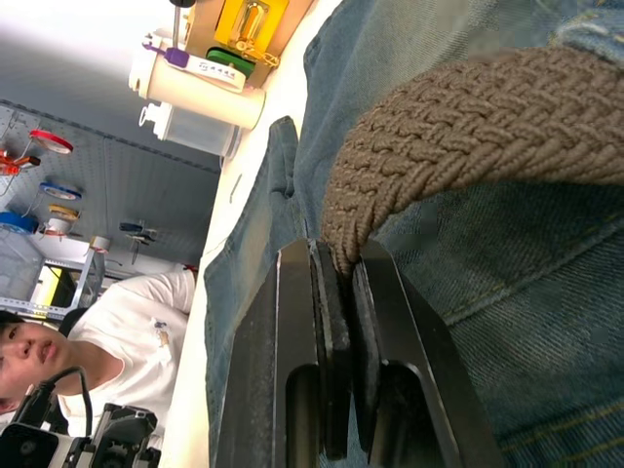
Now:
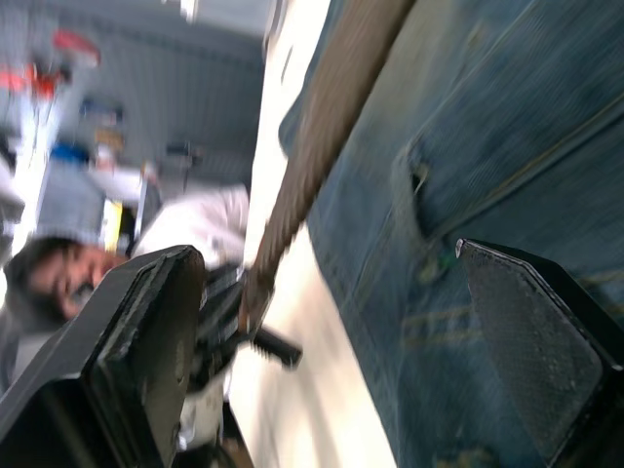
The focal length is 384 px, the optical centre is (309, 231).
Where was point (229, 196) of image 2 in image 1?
[176, 279]
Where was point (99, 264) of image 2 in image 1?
[37, 341]
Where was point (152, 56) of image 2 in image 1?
[120, 152]
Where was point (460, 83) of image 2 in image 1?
hidden
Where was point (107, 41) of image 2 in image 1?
[81, 137]
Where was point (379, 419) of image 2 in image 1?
out of view
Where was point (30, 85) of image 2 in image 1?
out of view
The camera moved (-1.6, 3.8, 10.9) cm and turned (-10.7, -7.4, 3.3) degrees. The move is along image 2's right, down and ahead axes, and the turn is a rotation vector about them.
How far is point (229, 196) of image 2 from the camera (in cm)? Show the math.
Same point in image 1: (176, 279)
Lens distortion: small
Corrected for the turn = (176, 279) rotated by (10.7, 7.4, -3.3) degrees = (231, 212)
Shift in y = 212 − 196 = 16 px
Pixels from centre = 212 − 231 = -19 px
Depth = (focal length × move down − pixels from centre × move ahead) / shift = (384 × 3.8 − (-19) × 10.9) / 16 = (1459.2 − (-207.1)) / 16 = 1666.3 / 16 = 104.1 cm
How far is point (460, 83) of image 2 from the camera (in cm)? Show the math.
Same point in image 1: hidden, so can't triangulate
Depth ≈ 15.2 cm
